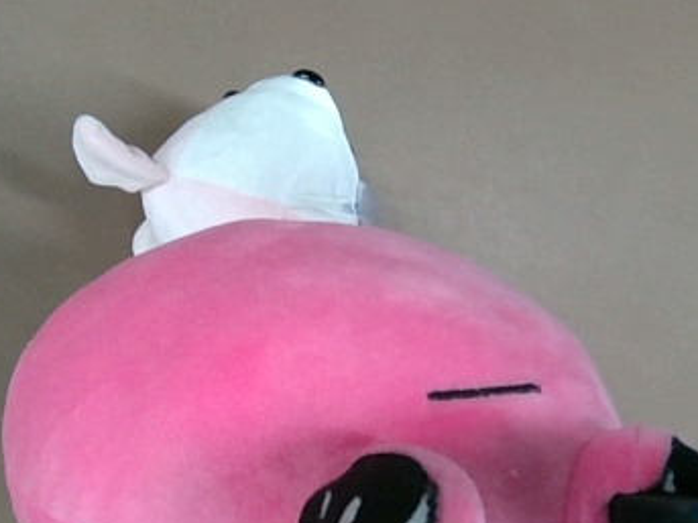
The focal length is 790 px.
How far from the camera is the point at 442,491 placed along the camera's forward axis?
0.487ft

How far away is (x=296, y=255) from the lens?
0.663ft

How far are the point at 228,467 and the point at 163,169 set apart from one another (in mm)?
216

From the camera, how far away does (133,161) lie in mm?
366

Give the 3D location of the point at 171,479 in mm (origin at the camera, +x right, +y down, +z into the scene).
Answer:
(-40, 49, 179)

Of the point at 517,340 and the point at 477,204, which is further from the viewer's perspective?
the point at 477,204

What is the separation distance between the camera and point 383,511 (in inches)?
5.70

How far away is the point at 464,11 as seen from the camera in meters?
0.554

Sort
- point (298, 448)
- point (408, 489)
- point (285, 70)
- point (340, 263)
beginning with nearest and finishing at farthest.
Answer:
point (408, 489)
point (298, 448)
point (340, 263)
point (285, 70)

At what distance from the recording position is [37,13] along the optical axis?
19.10 inches

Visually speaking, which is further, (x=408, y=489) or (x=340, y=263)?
(x=340, y=263)

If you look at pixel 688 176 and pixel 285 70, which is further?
pixel 688 176

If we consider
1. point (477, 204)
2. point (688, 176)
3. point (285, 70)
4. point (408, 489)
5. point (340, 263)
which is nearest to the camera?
point (408, 489)

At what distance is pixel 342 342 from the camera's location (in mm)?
183

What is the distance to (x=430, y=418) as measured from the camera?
7.07 inches

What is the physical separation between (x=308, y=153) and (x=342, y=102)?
6.80 inches

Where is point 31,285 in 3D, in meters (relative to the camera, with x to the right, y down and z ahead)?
(-0.187, 0.016, 0.492)

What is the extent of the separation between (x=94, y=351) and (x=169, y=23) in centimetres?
35.1

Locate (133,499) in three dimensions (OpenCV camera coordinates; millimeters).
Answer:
(-49, 54, 180)

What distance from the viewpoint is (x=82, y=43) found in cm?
49.2

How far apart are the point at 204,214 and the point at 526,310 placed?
0.648ft

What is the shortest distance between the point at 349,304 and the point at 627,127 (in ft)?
1.549

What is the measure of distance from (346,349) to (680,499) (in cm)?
8.4
